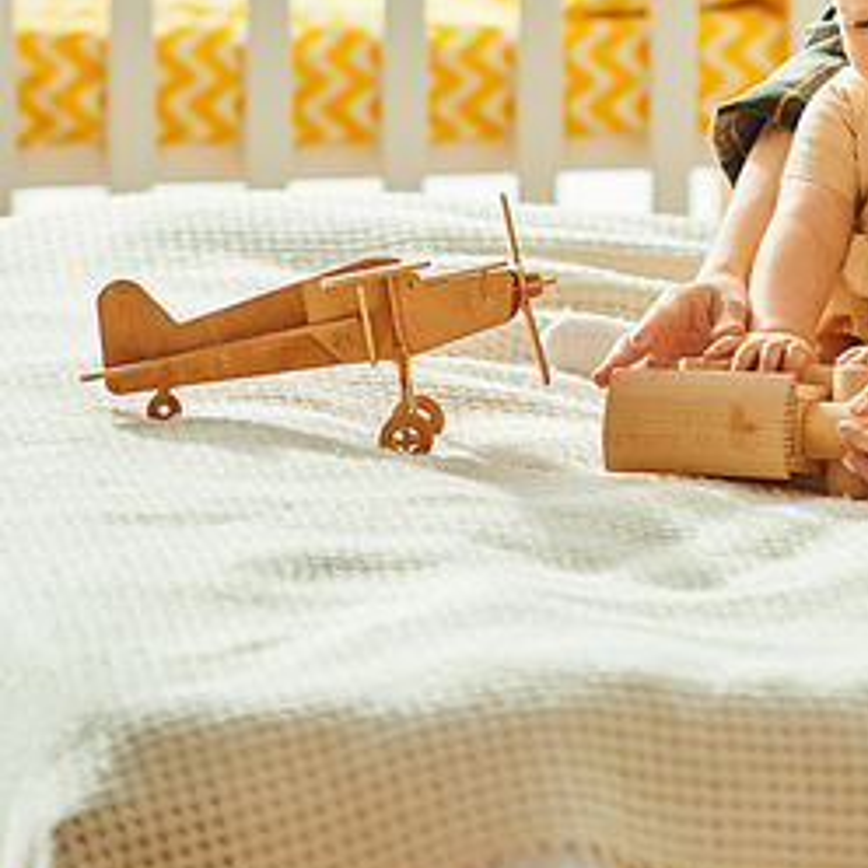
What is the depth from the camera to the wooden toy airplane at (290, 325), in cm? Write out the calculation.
Opposite edges: (83, 375), (540, 275)
Physical span across the line of sight ≈ 24.0 cm
Span in pixels = √((540 - 83)² + (375 - 275)²) = 468 px
Focal length ≈ 6220 px
Depth = focal length × physical span / span in pixels = 6220 × 24.0 / 468 = 319.0 cm
